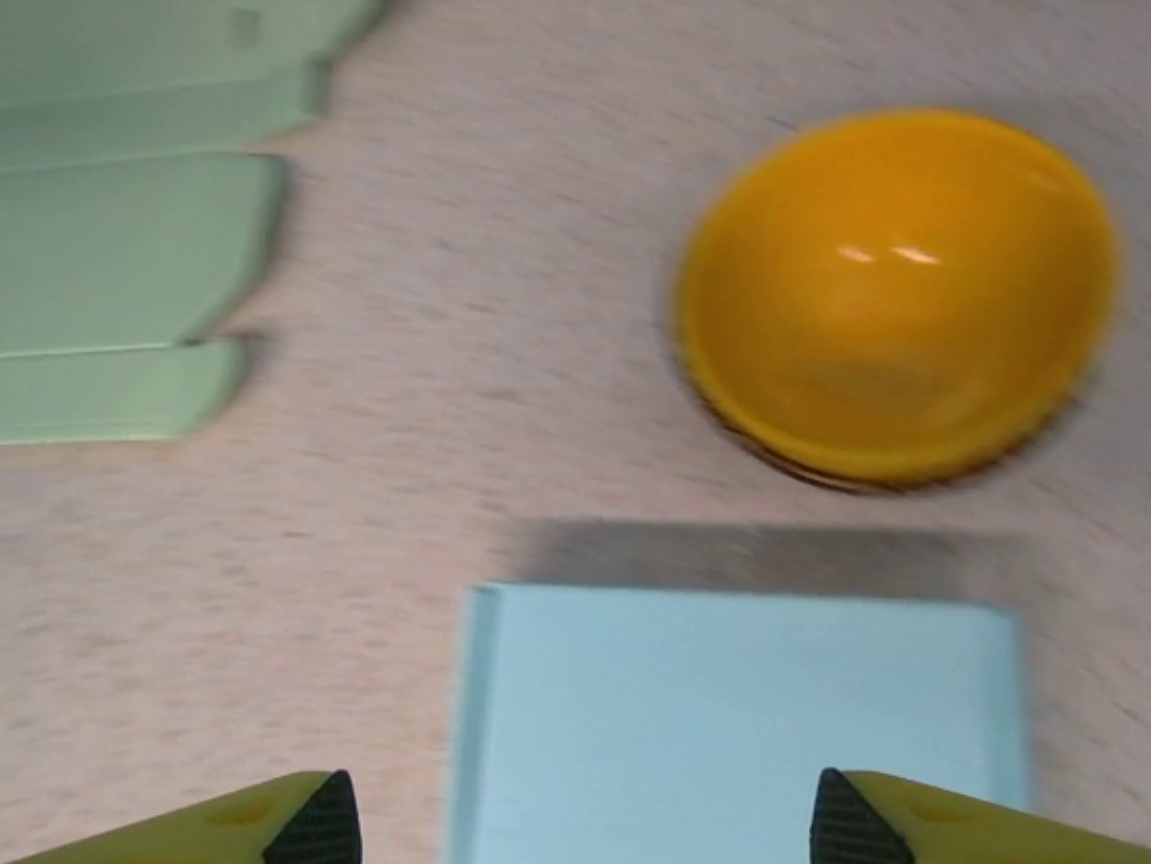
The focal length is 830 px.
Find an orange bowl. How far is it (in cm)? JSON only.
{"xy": [896, 287], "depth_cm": 25.3}
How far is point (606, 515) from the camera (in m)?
0.294
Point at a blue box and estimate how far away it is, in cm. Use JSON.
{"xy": [738, 801], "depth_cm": 21.9}
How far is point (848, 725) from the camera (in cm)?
22.1
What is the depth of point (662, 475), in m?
0.295
